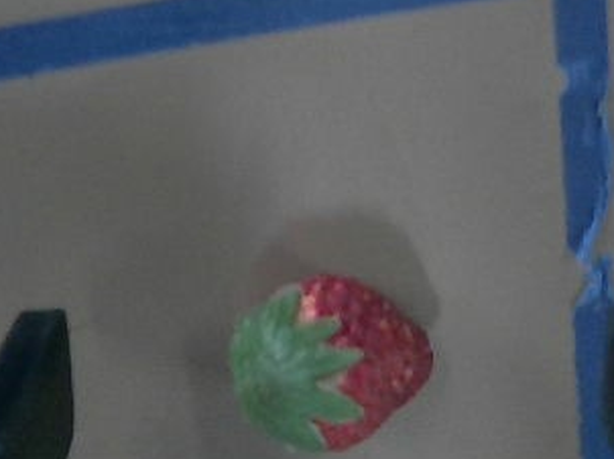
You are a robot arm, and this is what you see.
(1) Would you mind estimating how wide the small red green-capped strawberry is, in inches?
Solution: 1.4
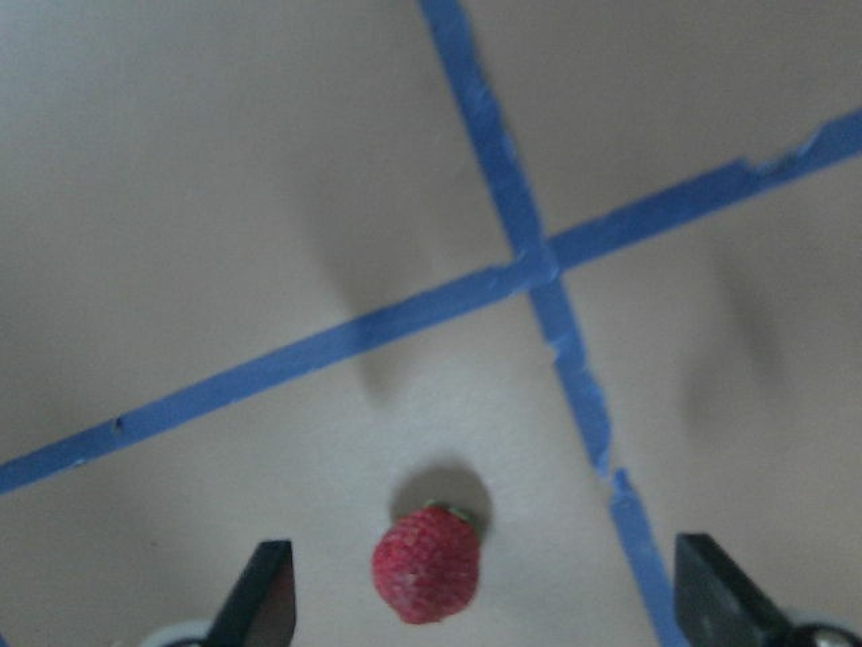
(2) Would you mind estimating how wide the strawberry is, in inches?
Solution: 1.2
